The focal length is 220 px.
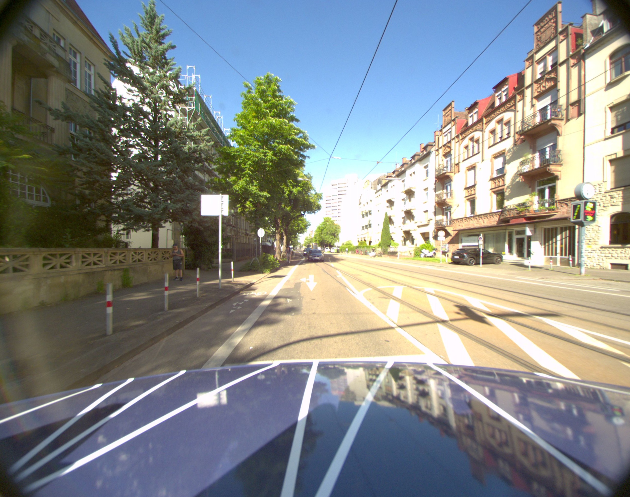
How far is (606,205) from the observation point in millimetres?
14253

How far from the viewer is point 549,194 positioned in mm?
18664

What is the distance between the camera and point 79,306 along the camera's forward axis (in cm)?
592

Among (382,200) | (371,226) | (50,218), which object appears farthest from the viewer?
(371,226)

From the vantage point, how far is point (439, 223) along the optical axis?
102 feet

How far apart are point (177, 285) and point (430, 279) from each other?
11.9 m

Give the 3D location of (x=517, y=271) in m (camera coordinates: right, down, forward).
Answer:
(13.87, 1.41, 15.24)

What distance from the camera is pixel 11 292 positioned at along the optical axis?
4695 millimetres

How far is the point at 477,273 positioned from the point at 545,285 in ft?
18.3

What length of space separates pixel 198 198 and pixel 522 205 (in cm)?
2453

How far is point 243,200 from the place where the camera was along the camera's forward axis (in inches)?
589

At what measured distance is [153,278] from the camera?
9378 mm

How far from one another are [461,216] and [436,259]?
20.3 feet

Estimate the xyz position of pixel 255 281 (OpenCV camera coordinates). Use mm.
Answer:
(-3234, 1594, 11726)

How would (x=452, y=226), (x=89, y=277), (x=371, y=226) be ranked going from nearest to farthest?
(x=89, y=277) → (x=452, y=226) → (x=371, y=226)

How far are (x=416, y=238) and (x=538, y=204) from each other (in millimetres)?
18630

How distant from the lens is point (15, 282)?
4.79m

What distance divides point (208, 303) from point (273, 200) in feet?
38.4

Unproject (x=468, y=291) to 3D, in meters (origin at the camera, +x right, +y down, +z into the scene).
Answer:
(5.70, 1.51, 8.29)

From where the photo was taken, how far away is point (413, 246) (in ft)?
124

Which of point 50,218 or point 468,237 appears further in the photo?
point 468,237

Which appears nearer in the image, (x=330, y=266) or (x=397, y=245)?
(x=330, y=266)

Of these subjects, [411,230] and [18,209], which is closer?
[18,209]
